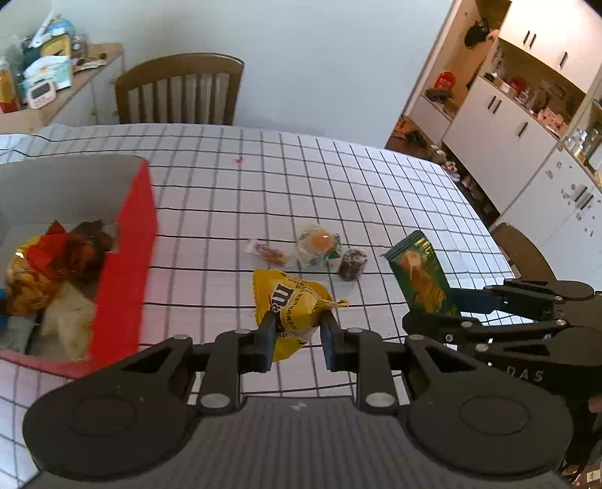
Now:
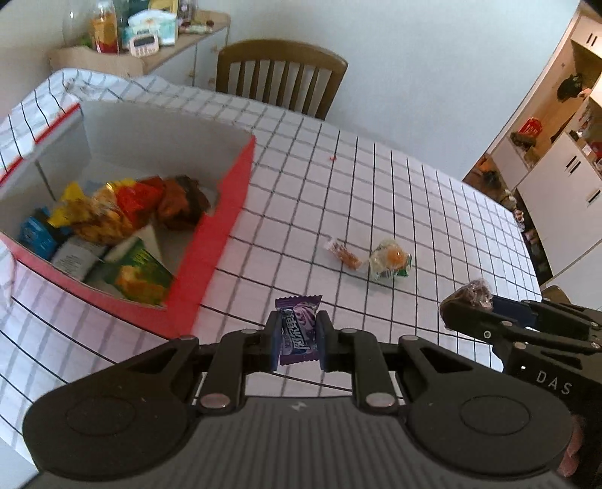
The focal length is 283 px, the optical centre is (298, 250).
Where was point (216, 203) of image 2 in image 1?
[117, 237]
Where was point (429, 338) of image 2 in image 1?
[381, 312]
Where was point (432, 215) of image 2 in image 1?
[354, 188]
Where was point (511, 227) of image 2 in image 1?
[442, 178]
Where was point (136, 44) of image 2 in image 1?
[34, 96]
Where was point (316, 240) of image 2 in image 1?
[237, 246]
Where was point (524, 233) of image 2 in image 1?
[460, 182]
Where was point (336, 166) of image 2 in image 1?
[243, 166]
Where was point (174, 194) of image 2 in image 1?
[84, 240]
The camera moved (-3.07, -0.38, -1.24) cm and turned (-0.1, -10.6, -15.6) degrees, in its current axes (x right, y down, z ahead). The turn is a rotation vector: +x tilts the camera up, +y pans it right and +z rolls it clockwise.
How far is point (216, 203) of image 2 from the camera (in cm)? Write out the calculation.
In image 1: (117, 237)
Lens distortion: too large to triangulate
Depth ~ 23.3 cm
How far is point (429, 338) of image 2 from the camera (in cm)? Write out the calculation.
In image 1: (381, 312)
Lens distortion: too large to triangulate
Depth ~ 32.4 cm
